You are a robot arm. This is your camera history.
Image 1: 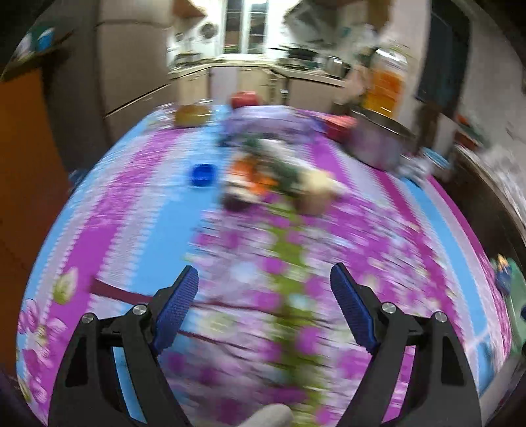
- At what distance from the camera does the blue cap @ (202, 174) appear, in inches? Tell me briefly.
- I'd say 10.6 inches.
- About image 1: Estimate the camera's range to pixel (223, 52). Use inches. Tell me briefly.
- The camera is 93.8 inches from pixel (223, 52).
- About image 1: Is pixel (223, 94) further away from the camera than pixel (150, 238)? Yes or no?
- yes
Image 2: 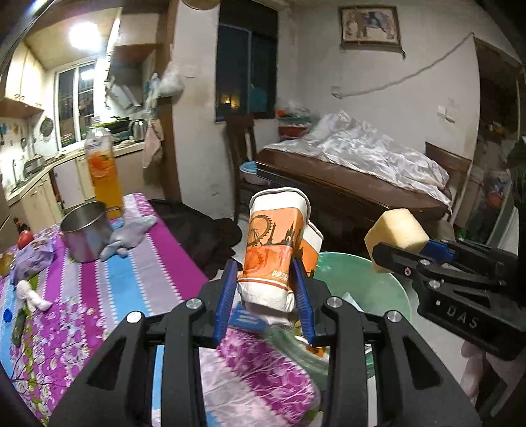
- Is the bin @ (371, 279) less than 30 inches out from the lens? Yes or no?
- yes
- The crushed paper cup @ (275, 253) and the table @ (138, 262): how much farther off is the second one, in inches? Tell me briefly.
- About 8.8 inches.
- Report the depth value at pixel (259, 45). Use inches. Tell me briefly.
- 57.5 inches or so.
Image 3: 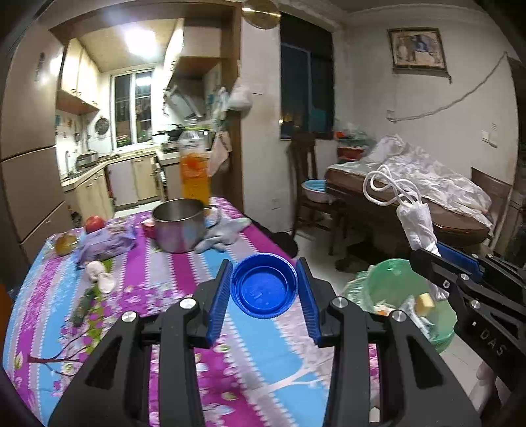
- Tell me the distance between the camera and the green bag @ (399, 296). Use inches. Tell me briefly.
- The green bag @ (399, 296) sits about 15.8 inches away.
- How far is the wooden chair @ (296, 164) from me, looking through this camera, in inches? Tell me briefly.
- I'd estimate 63.1 inches.
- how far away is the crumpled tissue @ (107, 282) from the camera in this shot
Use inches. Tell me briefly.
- Roughly 12.0 inches from the viewpoint.
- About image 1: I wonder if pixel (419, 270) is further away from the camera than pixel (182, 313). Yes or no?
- yes
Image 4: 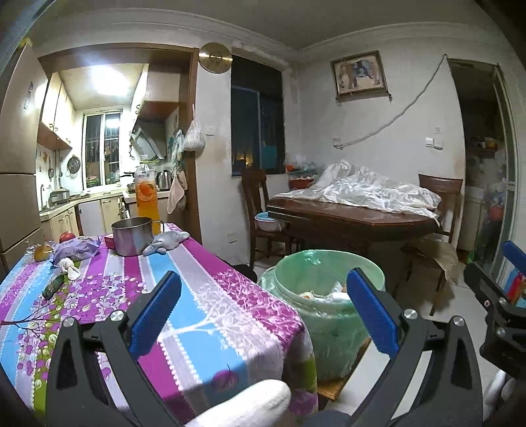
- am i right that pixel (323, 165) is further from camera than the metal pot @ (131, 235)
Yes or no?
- yes
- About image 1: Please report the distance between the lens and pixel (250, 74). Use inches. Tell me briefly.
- Maybe 88.4 inches.
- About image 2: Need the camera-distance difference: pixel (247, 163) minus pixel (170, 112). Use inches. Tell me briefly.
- The gap is 17.4 inches.
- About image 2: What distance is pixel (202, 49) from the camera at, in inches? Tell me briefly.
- It's roughly 41.4 inches from the lens.
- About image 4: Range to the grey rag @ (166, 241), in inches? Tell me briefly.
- The camera is 20.7 inches from the grey rag @ (166, 241).
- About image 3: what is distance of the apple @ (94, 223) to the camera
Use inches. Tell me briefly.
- I'd say 17.3 inches.
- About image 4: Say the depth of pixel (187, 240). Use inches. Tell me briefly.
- Maybe 24.9 inches.
